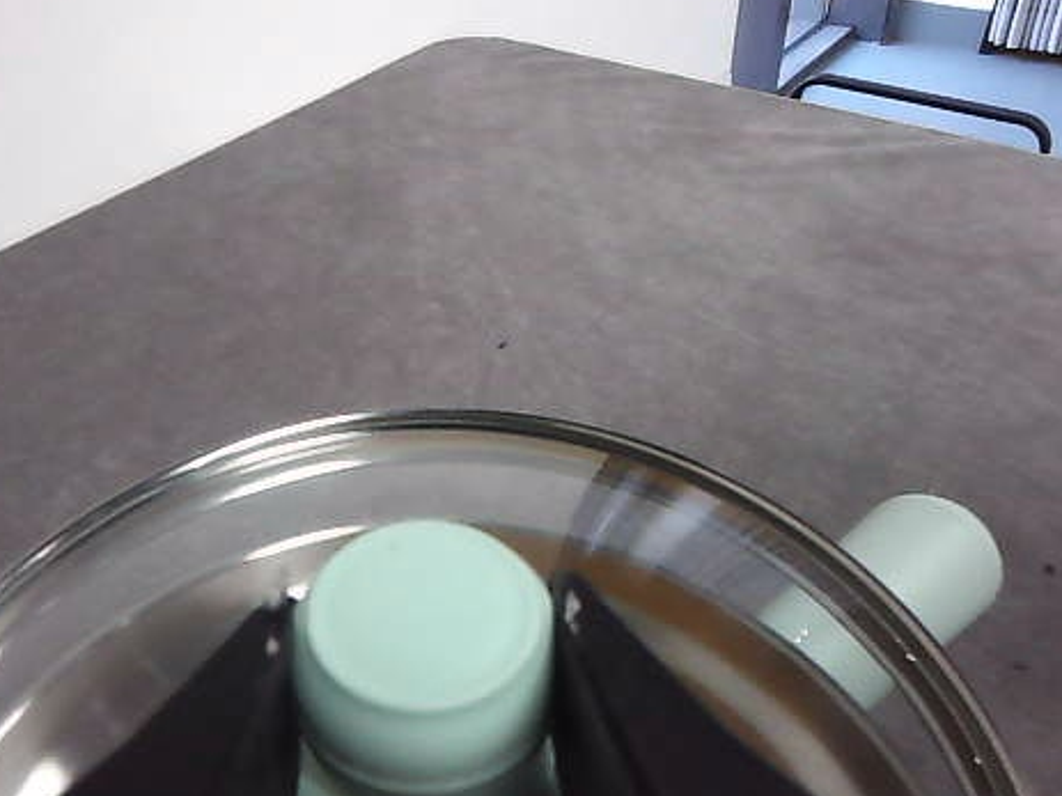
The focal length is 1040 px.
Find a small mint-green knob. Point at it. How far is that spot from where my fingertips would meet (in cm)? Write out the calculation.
Where the fingertips would meet: pixel (424, 578), depth ~ 13.3 cm
Small mint-green knob: pixel (420, 670), depth ~ 10.5 cm
Ahead = object depth - fingertip depth = 10.5 - 13.3 = -2.8 cm
Right of the fingertips ~ 0.0 cm
Down from the fingertips ~ 0.4 cm
Total distance = sqrt(ahead**2 + right**2 + down**2) = sqrt((-2.8)**2 + 0.0**2 + 0.4**2) = 2.8 cm
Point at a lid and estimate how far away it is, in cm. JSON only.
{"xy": [37, 682], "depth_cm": 16.1}
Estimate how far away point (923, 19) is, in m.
2.996
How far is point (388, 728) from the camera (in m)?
0.103
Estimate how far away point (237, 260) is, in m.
0.585
